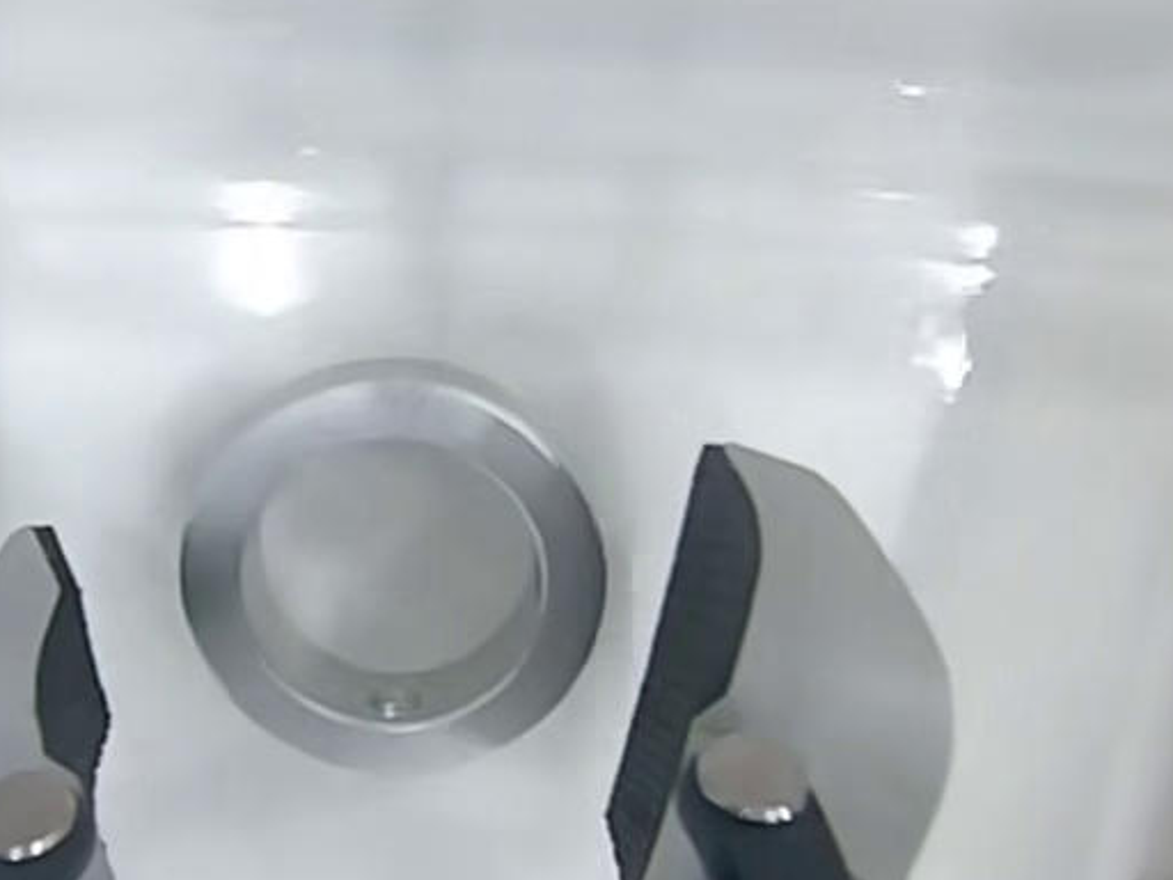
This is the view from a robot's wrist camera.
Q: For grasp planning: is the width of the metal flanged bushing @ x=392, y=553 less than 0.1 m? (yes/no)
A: yes
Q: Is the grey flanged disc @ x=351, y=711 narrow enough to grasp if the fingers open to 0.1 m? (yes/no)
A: yes
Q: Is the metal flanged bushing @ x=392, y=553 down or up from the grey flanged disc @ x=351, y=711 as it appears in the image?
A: up
